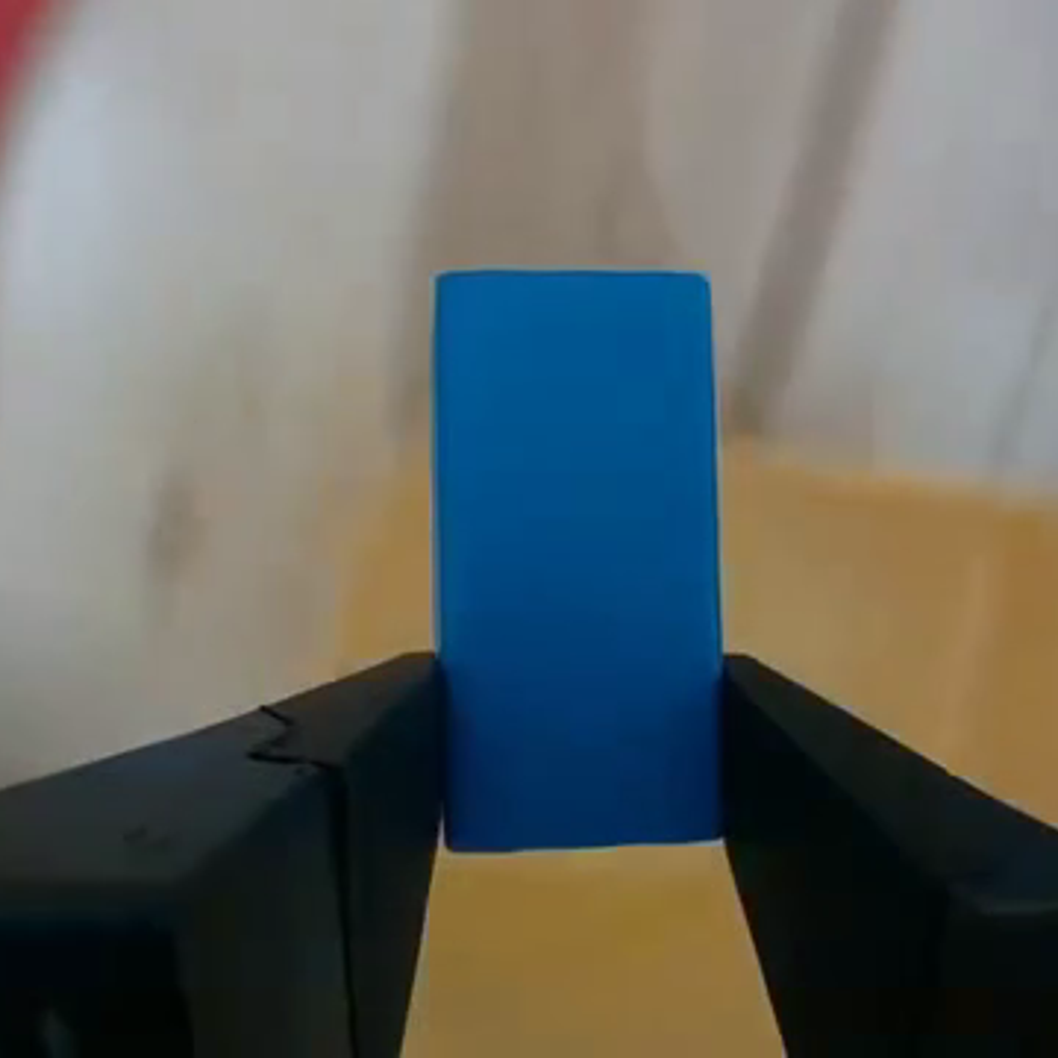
In real life, the blue block is about six centimetres long.
For the blue block, the width is three centimetres.
